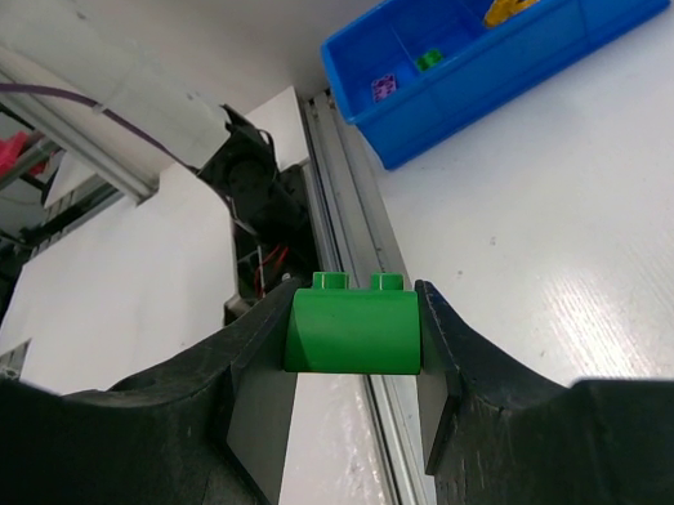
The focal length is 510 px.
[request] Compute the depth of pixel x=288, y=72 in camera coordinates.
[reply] 765 millimetres
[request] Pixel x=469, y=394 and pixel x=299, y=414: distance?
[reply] 398 millimetres
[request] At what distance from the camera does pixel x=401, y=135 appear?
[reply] 526 millimetres
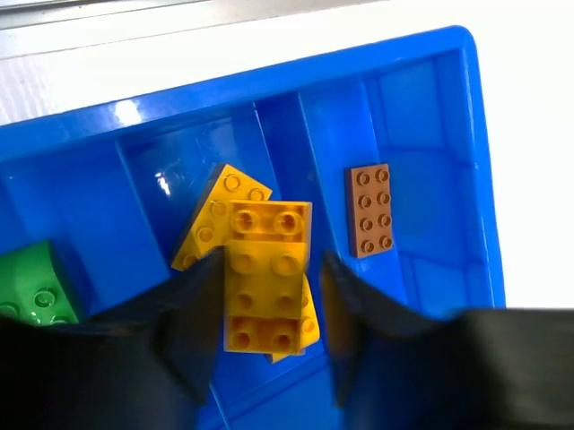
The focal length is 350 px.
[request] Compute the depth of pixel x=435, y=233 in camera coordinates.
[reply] 231 millimetres
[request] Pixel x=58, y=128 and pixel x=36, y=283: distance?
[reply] 94 millimetres
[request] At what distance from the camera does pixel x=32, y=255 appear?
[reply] 167 millimetres
